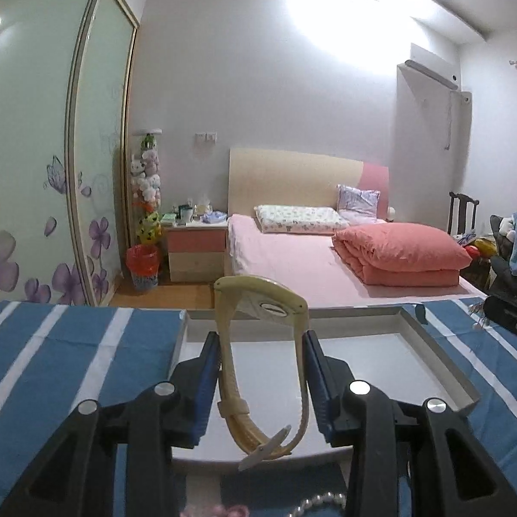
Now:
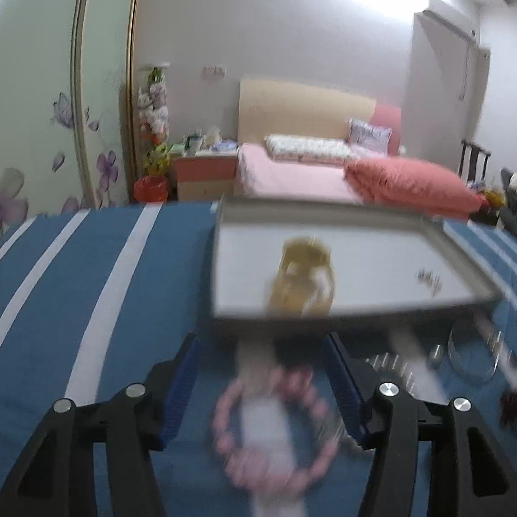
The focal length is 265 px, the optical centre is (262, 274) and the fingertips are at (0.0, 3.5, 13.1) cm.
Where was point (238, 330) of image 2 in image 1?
[186, 469]
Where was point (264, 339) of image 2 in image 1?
[211, 477]
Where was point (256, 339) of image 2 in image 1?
[204, 475]
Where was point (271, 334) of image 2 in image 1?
[218, 472]
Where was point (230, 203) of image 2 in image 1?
[194, 316]
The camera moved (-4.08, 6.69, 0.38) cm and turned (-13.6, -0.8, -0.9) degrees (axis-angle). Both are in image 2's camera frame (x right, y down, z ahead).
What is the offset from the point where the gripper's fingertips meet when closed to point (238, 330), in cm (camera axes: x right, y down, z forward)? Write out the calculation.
Same point in image 1: (186, 469)
Lens distortion: too large to triangulate
Estimated depth ≈ 18.4 cm
Right of the camera = (x - centre x) × depth / focal length = (238 - 262) × 18.4 / 265 = -1.7 cm
Down from the camera = (y - centre y) × depth / focal length = (330 - 274) × 18.4 / 265 = 3.9 cm
From the fingertips = (right, down, depth) - fingertips = (-1.7, 3.9, 18.4) - (0.0, 3.5, 13.1) = (-1.7, 0.4, 5.3) cm
Is that point where the fingertips would close? no
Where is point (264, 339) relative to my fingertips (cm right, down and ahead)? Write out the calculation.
Same point in image 1: (211, 477)
Lens distortion: too large to triangulate
Estimated depth ≈ 19.5 cm
Right of the camera = (x - centre x) × depth / focal length = (264 - 262) × 19.5 / 265 = 0.1 cm
Down from the camera = (y - centre y) × depth / focal length = (339 - 274) × 19.5 / 265 = 4.8 cm
From the fingertips = (right, down, depth) - fingertips = (0.1, 4.8, 19.5) - (0.0, 3.5, 13.1) = (0.1, 1.3, 6.4) cm
Is that point where the fingertips would close? no
